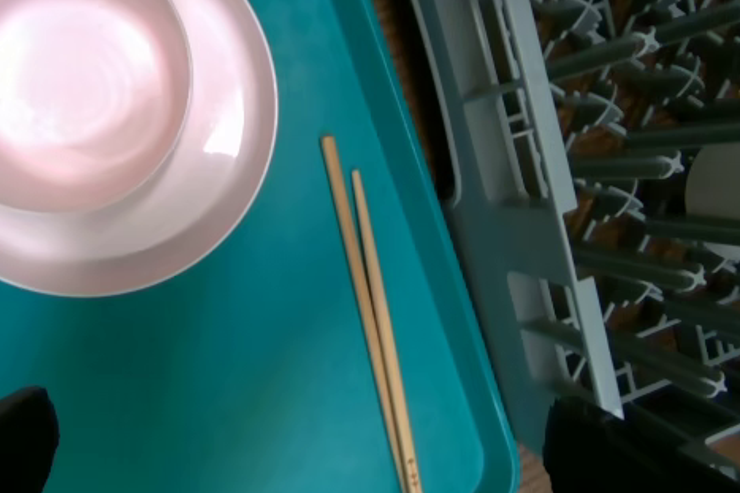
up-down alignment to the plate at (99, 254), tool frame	down by 5.4 cm
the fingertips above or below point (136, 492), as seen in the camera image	above
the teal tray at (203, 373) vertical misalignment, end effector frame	down by 12.4 cm
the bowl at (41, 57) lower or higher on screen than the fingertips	higher
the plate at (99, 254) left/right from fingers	left by 10.4 cm
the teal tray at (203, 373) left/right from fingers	left by 5.5 cm
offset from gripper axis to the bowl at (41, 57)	left by 12.7 cm, then up by 3.9 cm
